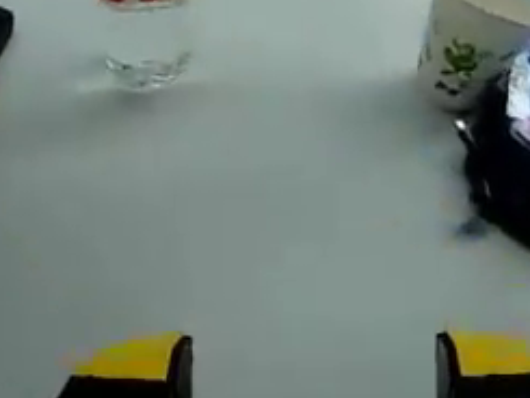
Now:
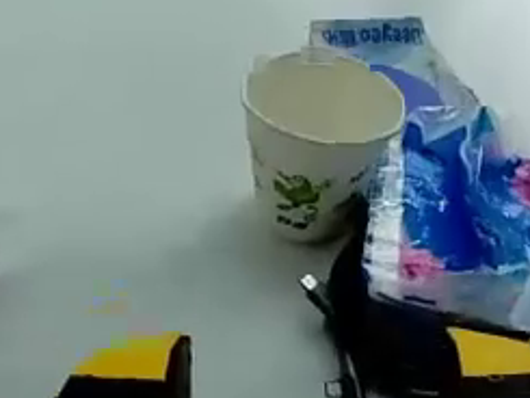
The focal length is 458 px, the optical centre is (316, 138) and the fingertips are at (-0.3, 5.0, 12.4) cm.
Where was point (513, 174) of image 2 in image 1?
out of view
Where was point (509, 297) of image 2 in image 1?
out of view
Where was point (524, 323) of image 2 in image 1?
out of view
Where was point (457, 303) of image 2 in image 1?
out of view
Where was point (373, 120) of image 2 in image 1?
[522, 12]
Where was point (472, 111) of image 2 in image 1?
out of view
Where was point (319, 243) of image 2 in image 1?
[461, 113]
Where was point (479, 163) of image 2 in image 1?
out of view
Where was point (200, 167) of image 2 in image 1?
[364, 49]
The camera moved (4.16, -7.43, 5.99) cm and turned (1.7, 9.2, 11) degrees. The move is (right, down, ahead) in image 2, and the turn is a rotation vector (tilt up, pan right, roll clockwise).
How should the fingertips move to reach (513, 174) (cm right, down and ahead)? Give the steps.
In image 1: out of view, so can't triangulate
Depth ~ 26.4 cm
Right of the camera ~ 12.2 cm
Down from the camera ~ 2.2 cm
Offset = (right, down, depth) - fingertips = (12.2, 2.2, 26.4) - (-0.3, 5.0, 12.4) = (12.5, -2.8, 14.0) cm
Would closing now pinch that exact spot? no
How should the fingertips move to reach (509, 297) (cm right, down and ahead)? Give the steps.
In image 1: out of view, so can't triangulate
Depth ~ 16.6 cm
Right of the camera ~ 7.8 cm
Down from the camera ~ 6.5 cm
Offset = (right, down, depth) - fingertips = (7.8, 6.5, 16.6) - (-0.3, 5.0, 12.4) = (8.1, 1.5, 4.2) cm
Would closing now pinch that exact spot? no
